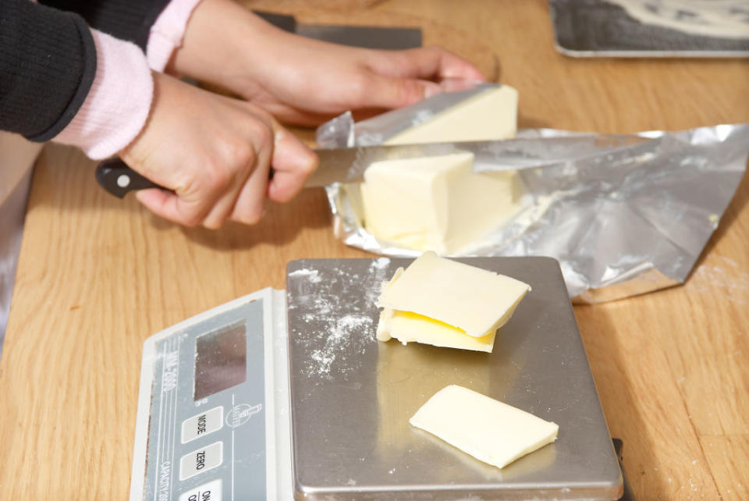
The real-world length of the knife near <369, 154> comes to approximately 341 millimeters.
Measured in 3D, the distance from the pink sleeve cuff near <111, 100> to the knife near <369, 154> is 162 millimeters.
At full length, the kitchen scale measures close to 217 millimeters.
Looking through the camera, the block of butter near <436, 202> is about 715 millimeters away.
